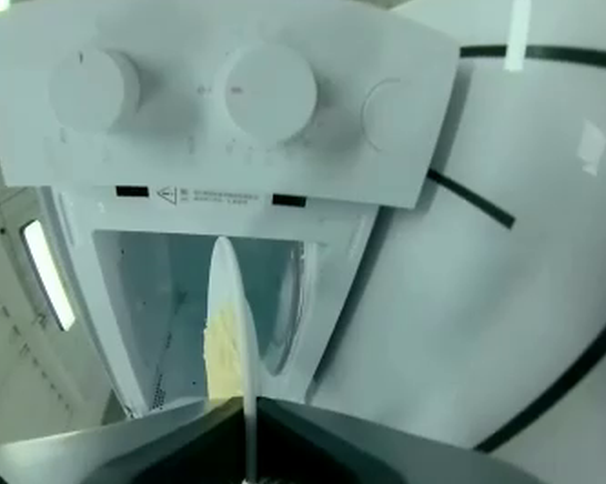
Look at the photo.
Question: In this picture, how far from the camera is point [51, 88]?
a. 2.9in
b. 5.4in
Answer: a.

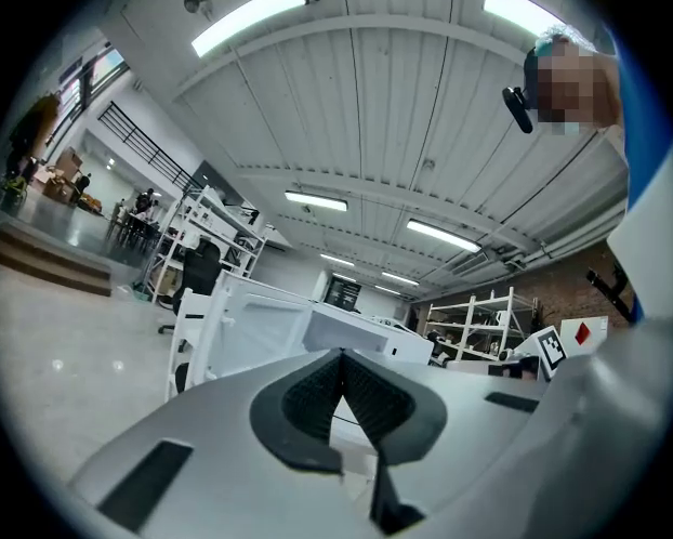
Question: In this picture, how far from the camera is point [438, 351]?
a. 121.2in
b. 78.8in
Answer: a.

